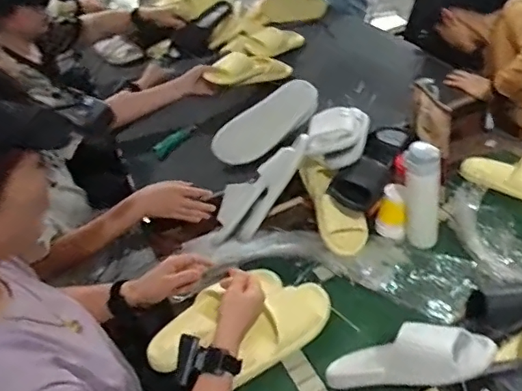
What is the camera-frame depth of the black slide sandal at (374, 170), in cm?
119.1
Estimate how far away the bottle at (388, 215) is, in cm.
111.7
